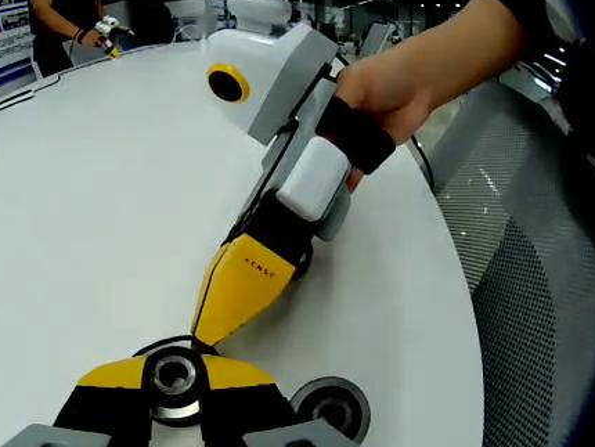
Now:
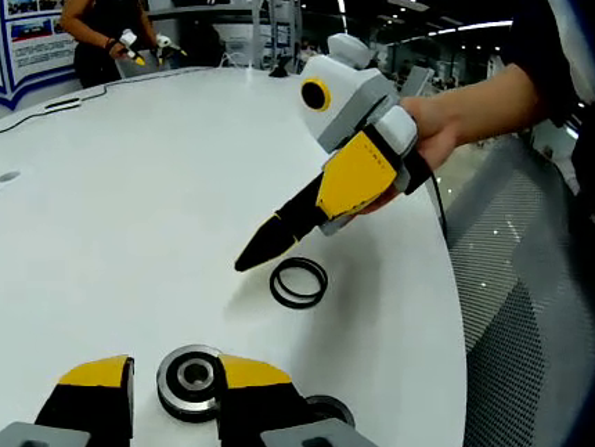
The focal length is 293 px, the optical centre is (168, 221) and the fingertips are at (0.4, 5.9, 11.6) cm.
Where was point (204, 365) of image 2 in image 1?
[182, 363]
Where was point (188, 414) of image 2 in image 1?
[168, 421]
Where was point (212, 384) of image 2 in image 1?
[193, 385]
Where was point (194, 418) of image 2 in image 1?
[175, 424]
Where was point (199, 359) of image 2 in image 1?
[177, 356]
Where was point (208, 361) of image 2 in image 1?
[188, 359]
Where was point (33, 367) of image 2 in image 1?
[18, 373]
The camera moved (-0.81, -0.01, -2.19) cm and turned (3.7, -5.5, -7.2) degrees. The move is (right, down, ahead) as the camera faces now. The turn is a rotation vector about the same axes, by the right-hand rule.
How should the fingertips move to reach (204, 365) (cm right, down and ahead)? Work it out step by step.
Match in image 1: (182, 363)
Lens distortion: significant, but it mostly cancels in the depth
Without the rotation = (182, 363) rotated by (-3.7, 5.5, 7.2) degrees = (191, 391)
Disparity in y = 391 - 365 = 26 px
Pixels from centre = 391 - 221 = 170 px
Depth = (focal length * move down - pixels from centre * move ahead) / disparity = (293 * (-0.01) - 170 * (-2.19)) / 26 = (-2.93 - (-372.3)) / 26 = 369.37 / 26 = 14.2 cm
Right of the camera ≈ 1.9 cm
Down from the camera ≈ 7.7 cm
From the fingertips = (right, down, depth) - fingertips = (1.9, 7.7, 14.2) - (0.4, 5.9, 11.6) = (1.5, 1.8, 2.6) cm
Would closing now pinch that exact spot? no
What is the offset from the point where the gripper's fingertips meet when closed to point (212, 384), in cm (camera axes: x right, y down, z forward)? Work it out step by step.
Match in image 1: (193, 385)
Lens distortion: significant, but it mostly cancels in the depth
Without the rotation = (193, 385) rotated by (-3.7, 5.5, 7.2) degrees = (200, 416)
Disparity in y = 416 - 384 = 32 px
Pixels from centre = 416 - 221 = 195 px
Depth = (focal length * move down - pixels from centre * move ahead) / disparity = (293 * (-0.01) - 195 * (-2.19)) / 32 = (-2.93 - (-427.05)) / 32 = 424.12 / 32 = 13.3 cm
Right of the camera ≈ 2.2 cm
Down from the camera ≈ 8.4 cm
From the fingertips = (right, down, depth) - fingertips = (2.2, 8.4, 13.3) - (0.4, 5.9, 11.6) = (1.8, 2.5, 1.7) cm
Would closing now pinch that exact spot? no
